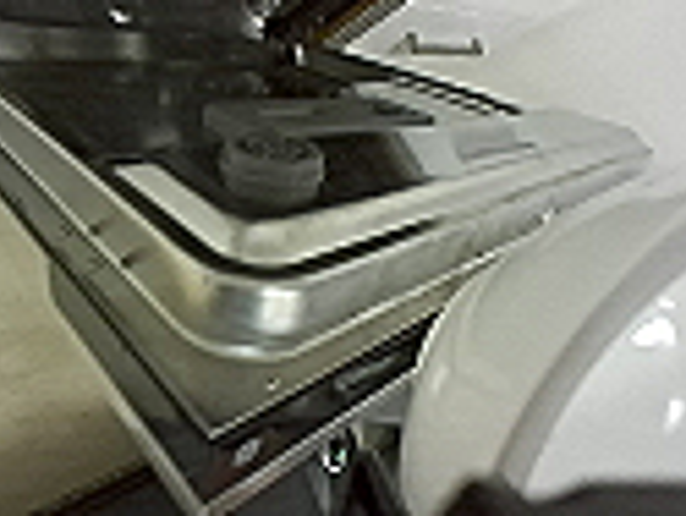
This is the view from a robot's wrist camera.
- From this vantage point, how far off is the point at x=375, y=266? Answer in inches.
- 10.5 inches
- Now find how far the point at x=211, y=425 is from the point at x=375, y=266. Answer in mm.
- 114 millimeters
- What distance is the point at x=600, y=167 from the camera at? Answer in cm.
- 43.3 centimeters
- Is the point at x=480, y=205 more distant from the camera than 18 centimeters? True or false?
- true
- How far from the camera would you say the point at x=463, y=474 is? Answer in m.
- 0.266 meters
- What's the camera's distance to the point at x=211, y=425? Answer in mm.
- 220 millimeters
